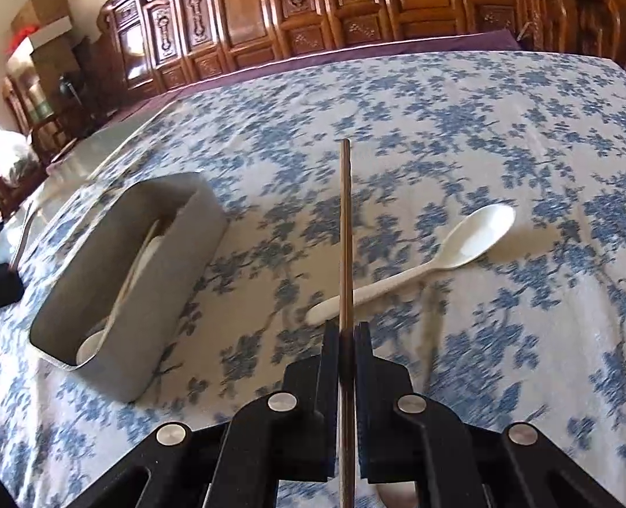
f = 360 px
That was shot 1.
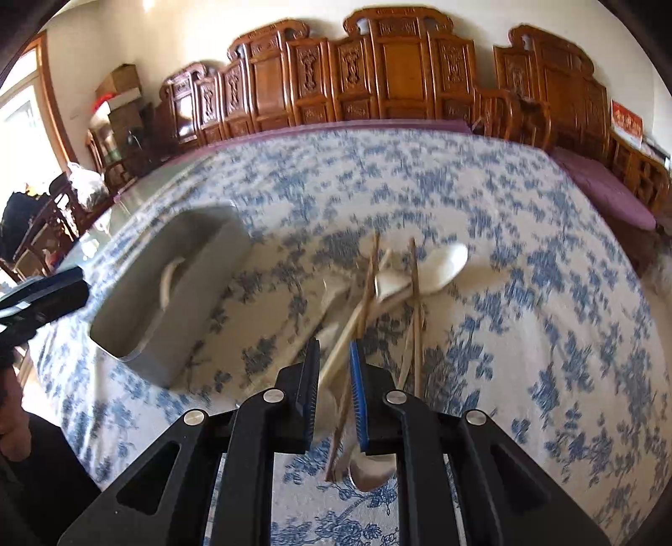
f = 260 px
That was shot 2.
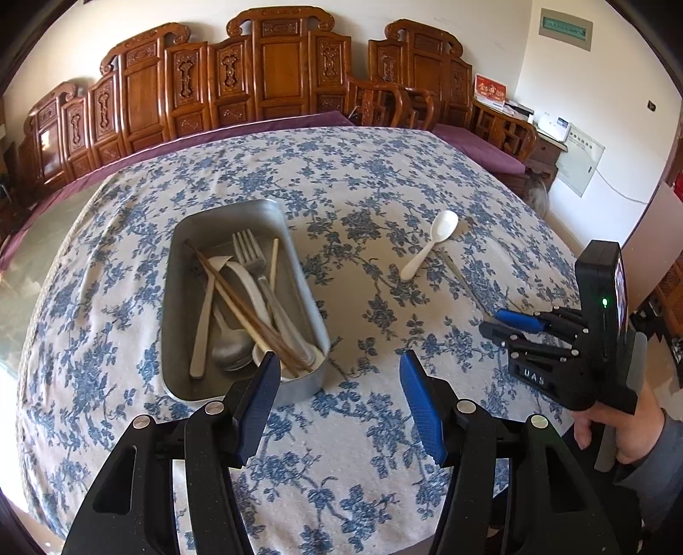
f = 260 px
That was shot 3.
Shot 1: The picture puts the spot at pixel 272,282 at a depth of two hundred sixty-five millimetres.
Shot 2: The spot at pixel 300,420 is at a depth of seventy-one millimetres.
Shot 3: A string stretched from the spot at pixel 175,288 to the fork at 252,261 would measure ninety-four millimetres.
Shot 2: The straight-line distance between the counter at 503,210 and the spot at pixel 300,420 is three hundred forty-five millimetres.
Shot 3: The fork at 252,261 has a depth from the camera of two hundred eighty millimetres.
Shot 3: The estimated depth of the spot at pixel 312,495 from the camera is one hundred forty-eight millimetres.
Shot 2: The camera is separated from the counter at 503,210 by two hundred eighty-one millimetres.
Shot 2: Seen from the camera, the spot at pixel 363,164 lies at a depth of four hundred seventeen millimetres.
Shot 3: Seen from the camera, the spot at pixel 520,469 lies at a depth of forty-nine millimetres.
